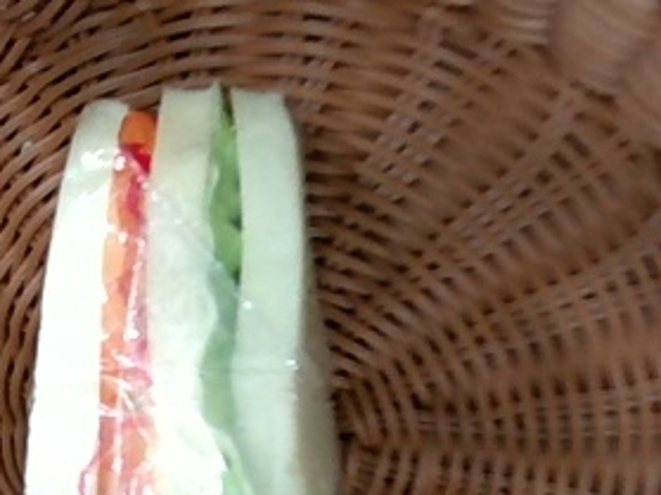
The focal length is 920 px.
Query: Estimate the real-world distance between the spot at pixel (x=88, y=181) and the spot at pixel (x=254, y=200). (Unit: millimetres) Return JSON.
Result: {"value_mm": 33}
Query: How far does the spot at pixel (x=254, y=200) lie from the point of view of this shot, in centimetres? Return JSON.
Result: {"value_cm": 18.1}
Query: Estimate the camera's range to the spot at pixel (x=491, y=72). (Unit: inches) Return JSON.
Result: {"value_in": 8.0}
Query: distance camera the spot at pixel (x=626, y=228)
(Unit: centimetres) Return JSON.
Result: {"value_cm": 20.4}
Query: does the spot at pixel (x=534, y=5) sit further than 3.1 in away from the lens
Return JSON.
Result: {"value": true}
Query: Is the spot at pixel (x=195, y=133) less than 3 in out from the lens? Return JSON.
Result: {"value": false}
